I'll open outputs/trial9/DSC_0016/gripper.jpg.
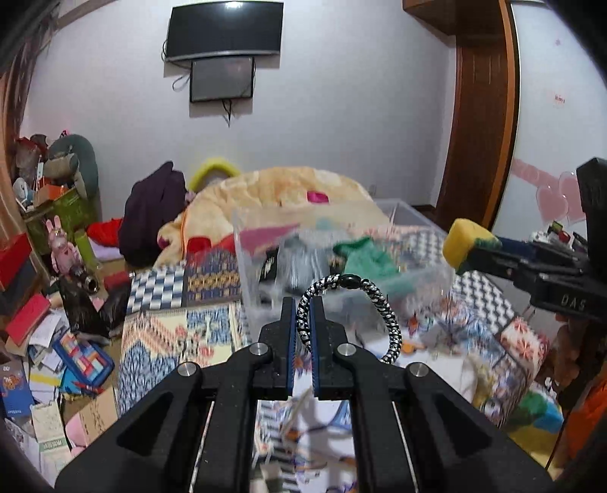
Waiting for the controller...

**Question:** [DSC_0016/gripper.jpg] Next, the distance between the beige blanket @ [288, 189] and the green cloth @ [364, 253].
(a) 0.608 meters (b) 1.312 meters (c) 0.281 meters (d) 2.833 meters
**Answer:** a

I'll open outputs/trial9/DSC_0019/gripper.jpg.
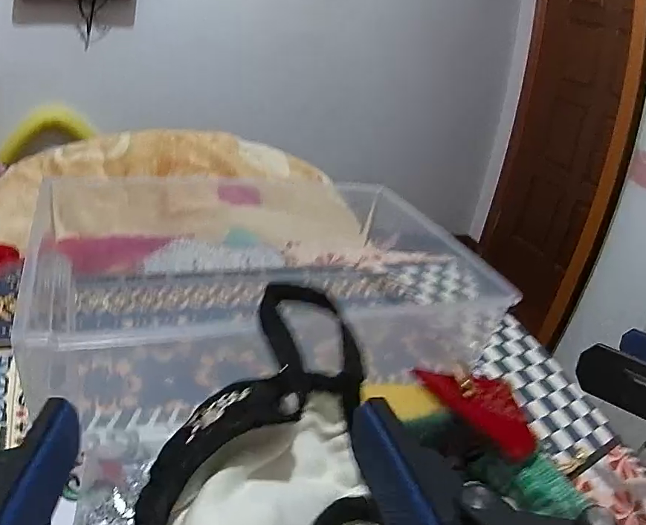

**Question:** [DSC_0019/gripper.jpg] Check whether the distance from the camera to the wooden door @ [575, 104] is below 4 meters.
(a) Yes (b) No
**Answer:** a

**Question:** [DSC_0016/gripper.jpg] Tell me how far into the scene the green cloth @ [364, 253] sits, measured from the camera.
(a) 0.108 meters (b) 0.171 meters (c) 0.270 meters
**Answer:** c

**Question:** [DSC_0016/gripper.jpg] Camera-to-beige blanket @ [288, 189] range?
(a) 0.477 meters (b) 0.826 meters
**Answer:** b

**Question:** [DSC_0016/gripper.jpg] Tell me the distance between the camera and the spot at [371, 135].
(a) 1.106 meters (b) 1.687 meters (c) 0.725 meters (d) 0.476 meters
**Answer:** b

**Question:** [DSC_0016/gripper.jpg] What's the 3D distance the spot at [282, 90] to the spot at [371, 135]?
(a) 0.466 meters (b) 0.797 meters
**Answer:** b

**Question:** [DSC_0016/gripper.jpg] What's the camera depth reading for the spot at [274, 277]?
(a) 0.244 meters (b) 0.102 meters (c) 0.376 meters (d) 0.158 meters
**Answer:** a

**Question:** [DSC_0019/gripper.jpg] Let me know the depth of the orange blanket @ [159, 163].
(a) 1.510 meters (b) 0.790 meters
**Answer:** b

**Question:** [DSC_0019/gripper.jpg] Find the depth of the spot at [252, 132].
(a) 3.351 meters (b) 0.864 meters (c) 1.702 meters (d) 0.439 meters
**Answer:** c

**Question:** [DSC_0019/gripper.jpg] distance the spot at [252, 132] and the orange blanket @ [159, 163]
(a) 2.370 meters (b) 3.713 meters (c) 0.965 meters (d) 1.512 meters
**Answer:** c

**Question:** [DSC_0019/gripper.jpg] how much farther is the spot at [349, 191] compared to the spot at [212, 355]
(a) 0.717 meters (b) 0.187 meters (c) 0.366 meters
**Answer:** b

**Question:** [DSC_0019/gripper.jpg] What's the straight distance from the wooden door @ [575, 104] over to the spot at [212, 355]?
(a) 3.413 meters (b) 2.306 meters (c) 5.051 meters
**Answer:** b

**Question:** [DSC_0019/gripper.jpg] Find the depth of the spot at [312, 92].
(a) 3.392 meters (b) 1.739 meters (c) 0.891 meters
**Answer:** b

